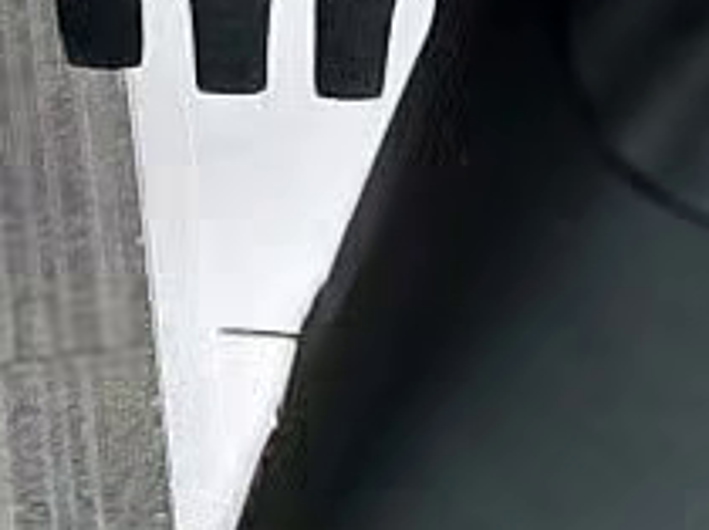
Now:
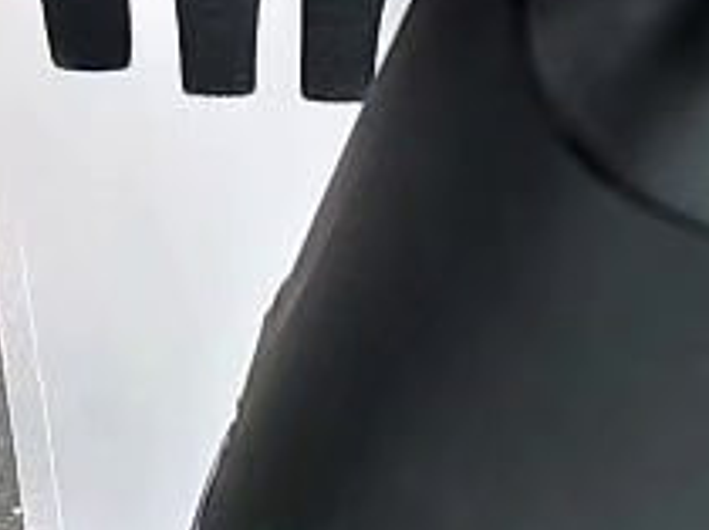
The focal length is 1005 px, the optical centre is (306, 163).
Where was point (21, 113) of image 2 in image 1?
out of view
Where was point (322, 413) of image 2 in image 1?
on the gripper
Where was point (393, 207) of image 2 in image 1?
on the gripper
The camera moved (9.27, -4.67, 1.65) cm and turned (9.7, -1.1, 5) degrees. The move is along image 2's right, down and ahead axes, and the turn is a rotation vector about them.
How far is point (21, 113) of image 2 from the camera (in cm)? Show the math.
Match in image 1: out of view, so can't triangulate
Depth by eye: about 55.5 cm
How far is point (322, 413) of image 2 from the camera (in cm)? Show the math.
Match in image 1: it moves with the camera, so can't triangulate
Depth by eye: about 5.3 cm
